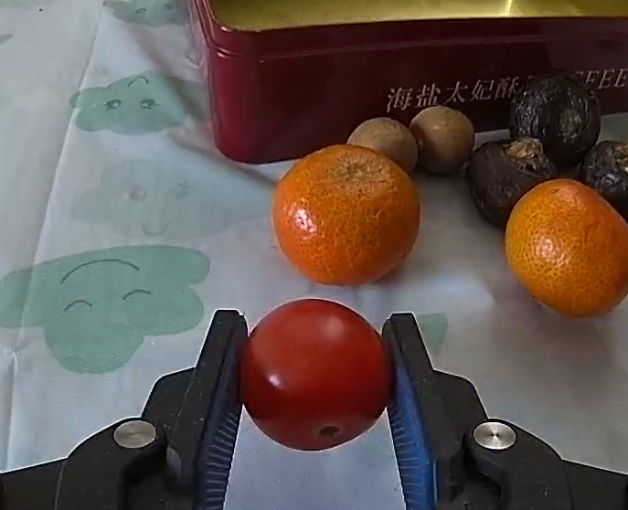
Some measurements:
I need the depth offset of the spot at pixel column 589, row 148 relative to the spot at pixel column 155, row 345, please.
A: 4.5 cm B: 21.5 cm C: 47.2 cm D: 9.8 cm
A
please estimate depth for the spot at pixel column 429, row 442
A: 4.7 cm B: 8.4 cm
B
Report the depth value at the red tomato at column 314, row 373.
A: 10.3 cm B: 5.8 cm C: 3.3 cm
A
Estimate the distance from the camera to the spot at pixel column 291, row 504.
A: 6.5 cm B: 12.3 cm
B
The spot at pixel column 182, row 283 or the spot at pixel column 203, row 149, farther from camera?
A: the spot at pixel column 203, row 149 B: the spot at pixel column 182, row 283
A
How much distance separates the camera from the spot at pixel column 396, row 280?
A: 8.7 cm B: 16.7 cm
B
